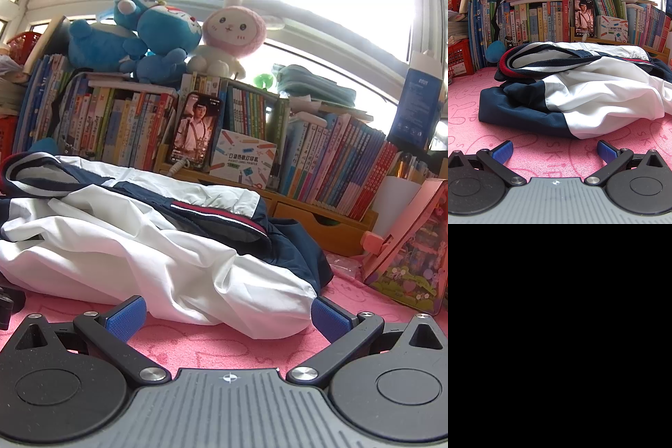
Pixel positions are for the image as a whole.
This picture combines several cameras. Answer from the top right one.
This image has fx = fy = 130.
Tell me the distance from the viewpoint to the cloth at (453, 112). 201 millimetres
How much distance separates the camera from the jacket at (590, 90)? 151 millimetres
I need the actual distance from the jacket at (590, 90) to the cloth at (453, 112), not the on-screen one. 267 millimetres
